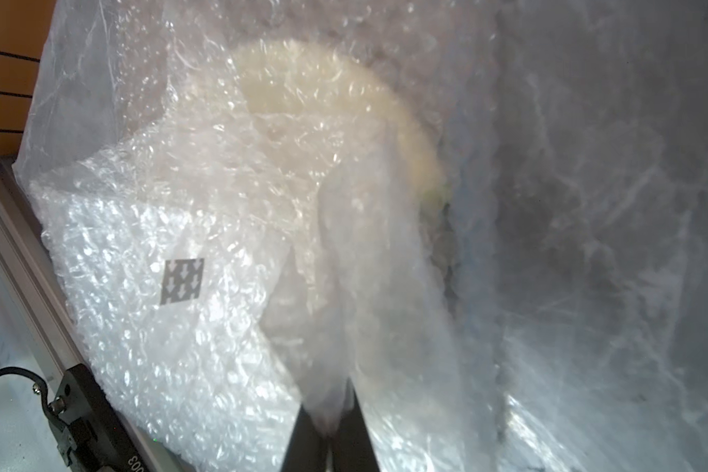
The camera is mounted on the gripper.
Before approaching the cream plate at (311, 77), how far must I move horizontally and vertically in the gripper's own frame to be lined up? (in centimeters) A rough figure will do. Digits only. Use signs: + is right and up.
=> (-1, 7)
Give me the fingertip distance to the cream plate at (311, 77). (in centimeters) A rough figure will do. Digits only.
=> 10
